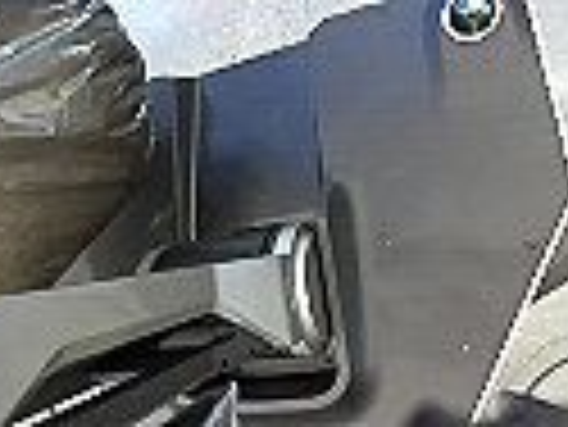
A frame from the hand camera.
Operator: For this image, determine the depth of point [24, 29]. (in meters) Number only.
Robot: 0.328
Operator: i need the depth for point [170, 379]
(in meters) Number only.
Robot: 0.221
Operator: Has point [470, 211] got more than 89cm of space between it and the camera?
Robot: No
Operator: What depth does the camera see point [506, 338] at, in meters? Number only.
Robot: 0.337
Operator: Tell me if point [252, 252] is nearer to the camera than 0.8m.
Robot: Yes
